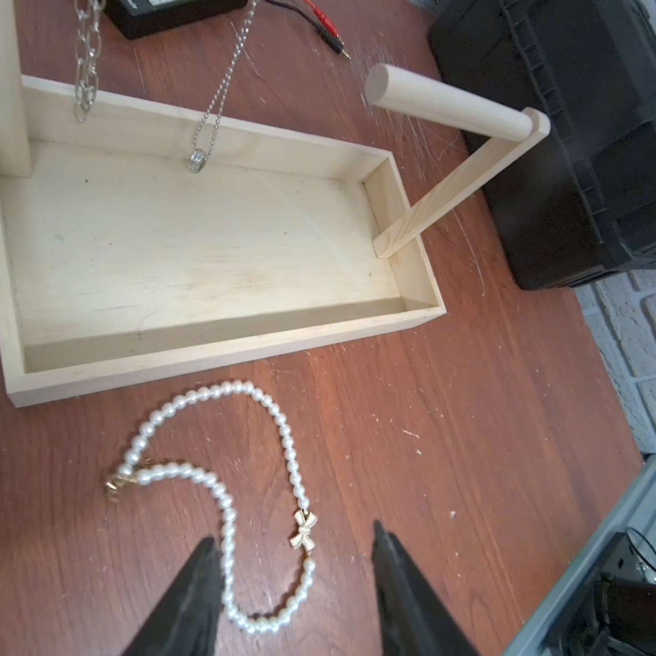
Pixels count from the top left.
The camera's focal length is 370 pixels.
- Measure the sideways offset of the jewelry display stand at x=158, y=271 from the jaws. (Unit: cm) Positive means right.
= -8.9
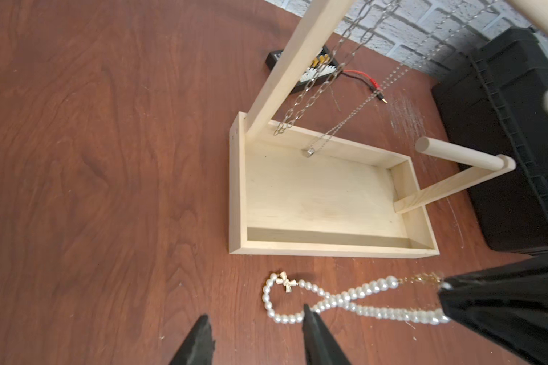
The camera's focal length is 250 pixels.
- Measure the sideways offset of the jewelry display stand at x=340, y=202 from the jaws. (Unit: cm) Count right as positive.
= 11.3
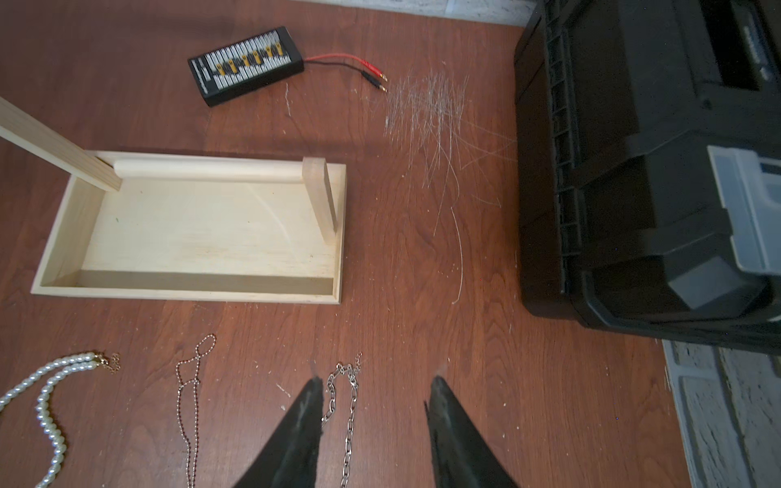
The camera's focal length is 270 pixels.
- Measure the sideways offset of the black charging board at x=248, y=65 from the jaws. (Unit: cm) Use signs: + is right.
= -18.0
